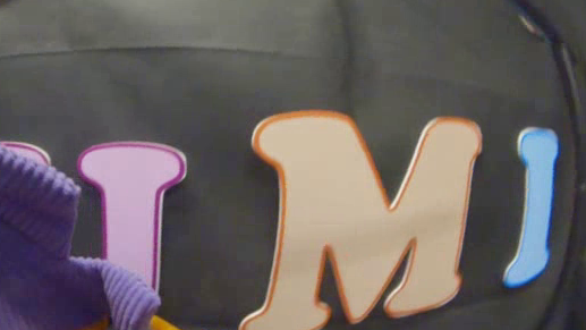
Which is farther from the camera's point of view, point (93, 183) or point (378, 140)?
point (378, 140)

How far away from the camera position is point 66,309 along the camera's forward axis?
10.4cm

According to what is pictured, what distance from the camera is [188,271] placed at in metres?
0.377

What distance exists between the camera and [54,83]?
351 mm

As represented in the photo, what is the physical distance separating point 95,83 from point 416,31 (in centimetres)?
48.9

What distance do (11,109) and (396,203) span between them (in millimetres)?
497

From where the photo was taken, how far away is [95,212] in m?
0.352

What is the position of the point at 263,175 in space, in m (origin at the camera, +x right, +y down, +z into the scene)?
(-0.032, 0.013, 0.399)

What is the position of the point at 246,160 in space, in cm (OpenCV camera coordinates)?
(-5.1, -0.6, 39.6)

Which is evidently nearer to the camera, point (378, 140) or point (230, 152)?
point (230, 152)

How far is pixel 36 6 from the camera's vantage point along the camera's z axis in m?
0.356

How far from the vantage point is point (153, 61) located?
0.383 meters

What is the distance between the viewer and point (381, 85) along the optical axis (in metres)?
0.467

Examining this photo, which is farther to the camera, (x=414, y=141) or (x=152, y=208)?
(x=414, y=141)

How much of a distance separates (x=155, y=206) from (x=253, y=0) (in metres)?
0.325

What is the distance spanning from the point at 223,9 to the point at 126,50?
141 mm

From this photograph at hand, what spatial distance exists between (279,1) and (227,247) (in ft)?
1.181

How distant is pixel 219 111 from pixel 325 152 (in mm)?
129

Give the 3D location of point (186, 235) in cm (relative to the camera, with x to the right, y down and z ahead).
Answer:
(-11.4, 8.8, 37.8)

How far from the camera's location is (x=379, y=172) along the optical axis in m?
0.444

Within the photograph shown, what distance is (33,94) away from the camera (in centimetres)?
34.3
